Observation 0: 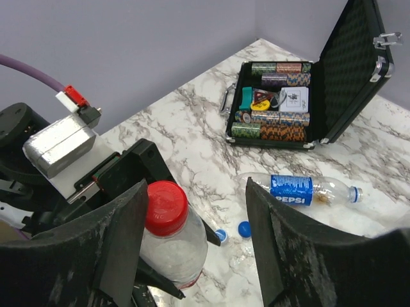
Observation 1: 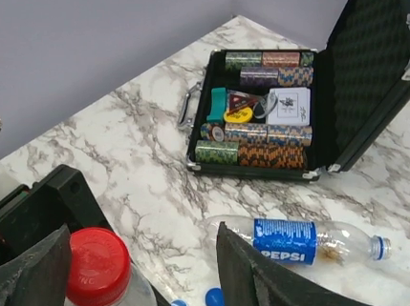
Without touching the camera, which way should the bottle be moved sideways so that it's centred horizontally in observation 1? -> Left.
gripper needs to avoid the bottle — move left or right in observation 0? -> Left.
